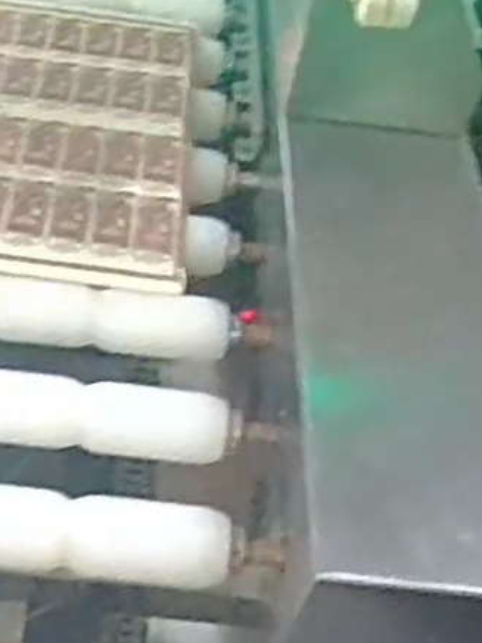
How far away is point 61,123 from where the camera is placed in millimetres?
777

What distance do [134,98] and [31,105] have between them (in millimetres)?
86

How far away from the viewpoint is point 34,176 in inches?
28.88

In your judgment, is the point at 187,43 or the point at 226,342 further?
the point at 187,43

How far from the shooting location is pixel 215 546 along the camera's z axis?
1.874 ft

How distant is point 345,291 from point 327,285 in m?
0.01

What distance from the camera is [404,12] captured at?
0.61 metres

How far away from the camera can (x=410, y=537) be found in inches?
21.26

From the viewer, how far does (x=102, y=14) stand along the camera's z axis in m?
0.91

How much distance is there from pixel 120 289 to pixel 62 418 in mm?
108

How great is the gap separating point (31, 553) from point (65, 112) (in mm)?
370

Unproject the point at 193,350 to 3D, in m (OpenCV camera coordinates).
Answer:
(-0.032, 0.019, 0.682)

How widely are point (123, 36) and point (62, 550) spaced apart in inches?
19.16

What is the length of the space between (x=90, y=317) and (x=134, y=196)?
0.350 ft

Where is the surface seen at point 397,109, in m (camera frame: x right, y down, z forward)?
(0.124, -0.170, 0.809)

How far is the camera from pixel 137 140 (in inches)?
30.77

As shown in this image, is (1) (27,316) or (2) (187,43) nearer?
(1) (27,316)

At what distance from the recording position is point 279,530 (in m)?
0.61

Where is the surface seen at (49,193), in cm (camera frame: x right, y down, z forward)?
(-14.0, -9.3, 72.5)

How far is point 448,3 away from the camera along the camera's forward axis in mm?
740
